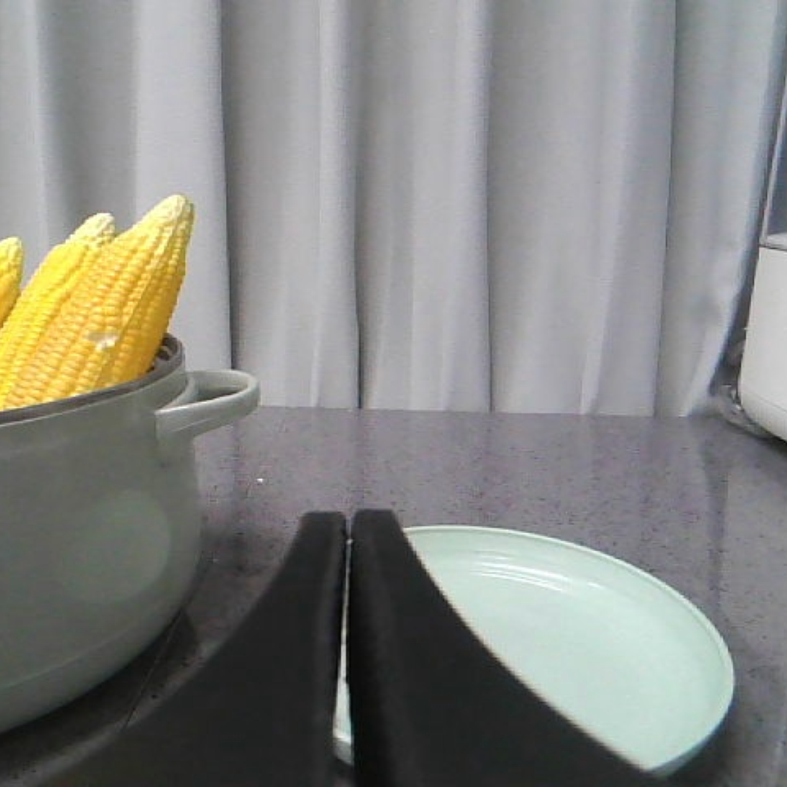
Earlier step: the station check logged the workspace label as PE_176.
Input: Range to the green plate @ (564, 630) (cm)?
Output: 39 cm
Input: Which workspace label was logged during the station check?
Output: The workspace label logged was PE_176.
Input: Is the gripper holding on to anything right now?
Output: No, the dark gripper fingers appear closed together with nothing visible between them.
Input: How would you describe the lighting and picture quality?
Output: Evenly lit, slightly grainy
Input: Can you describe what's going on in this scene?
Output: A dark gripper reaches over a speckled, glossy countertop with a pale green plate on the right and a grayish-green pot holding yellow corn on the left. Light gray curtains hang behind the counter, and part of a white object shows at the right edge.
